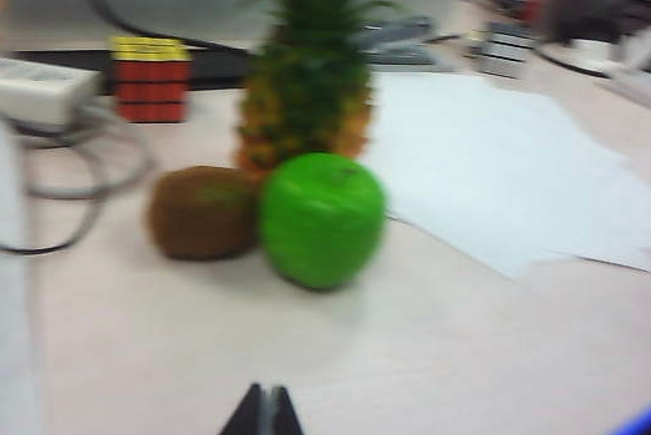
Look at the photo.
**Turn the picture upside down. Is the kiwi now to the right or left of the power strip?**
Left.

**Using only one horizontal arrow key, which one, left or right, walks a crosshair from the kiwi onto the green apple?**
Right.

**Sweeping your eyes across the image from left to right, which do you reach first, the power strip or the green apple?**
The power strip.

